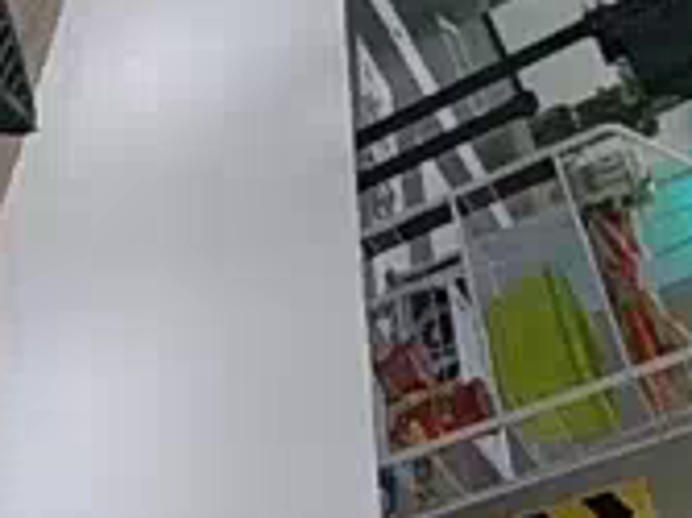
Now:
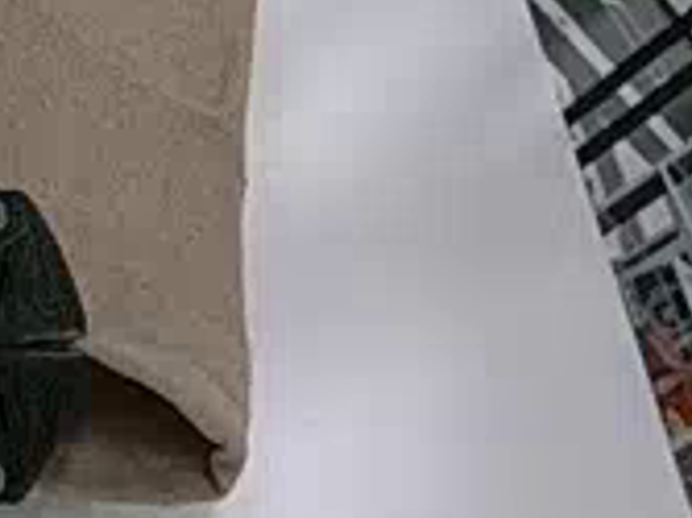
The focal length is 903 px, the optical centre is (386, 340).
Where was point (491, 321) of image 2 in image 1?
[232, 311]
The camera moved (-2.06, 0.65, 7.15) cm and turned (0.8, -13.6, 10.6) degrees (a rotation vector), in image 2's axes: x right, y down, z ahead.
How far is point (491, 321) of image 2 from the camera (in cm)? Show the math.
Same point in image 1: (232, 311)
Lens distortion: small
With the camera's turn undone = (232, 311) rotated by (-0.8, 13.6, -10.6) degrees = (445, 333)
Parallax in x = 445 − 491 = -46 px
Pixels from centre = 445 − 386 = 59 px
Depth = (focal length × move right − pixels from centre × move ahead) / parallax = (903 × (-2.06) − 59 × 7.15) / (-46) = (-1860.18 − 421.85) / (-46) = -2282.03 / (-46) = 49.6 cm
